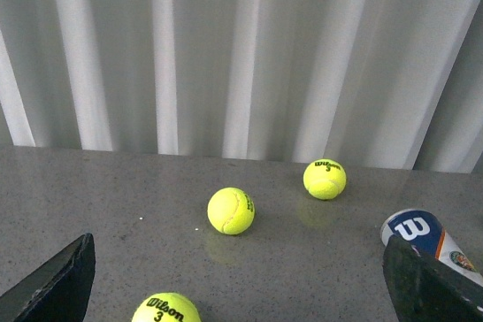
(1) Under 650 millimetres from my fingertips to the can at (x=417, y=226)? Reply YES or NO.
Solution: YES
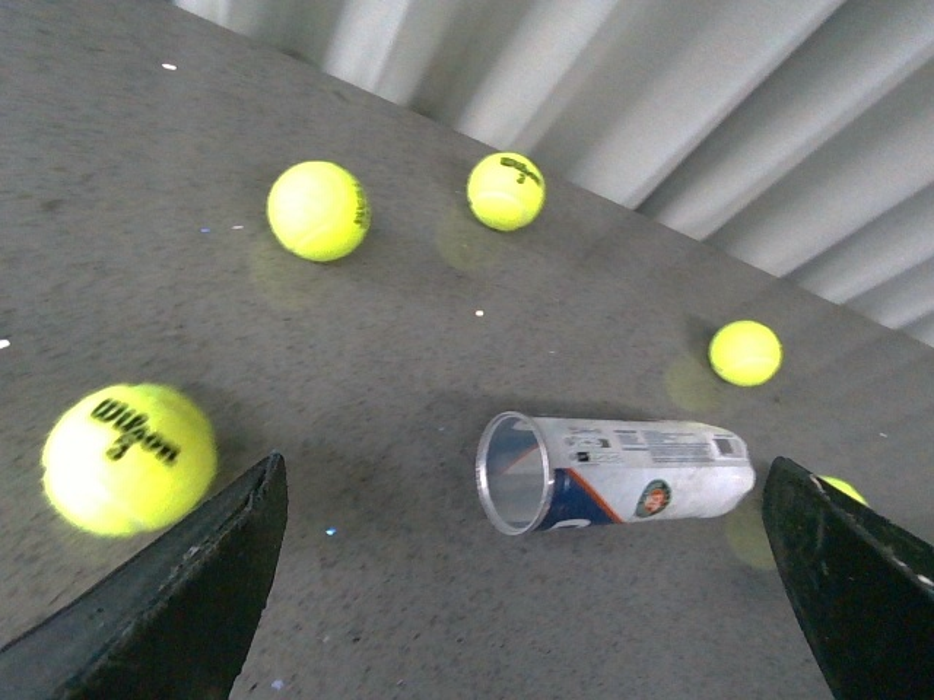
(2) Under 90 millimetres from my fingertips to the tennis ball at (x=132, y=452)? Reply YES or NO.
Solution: NO
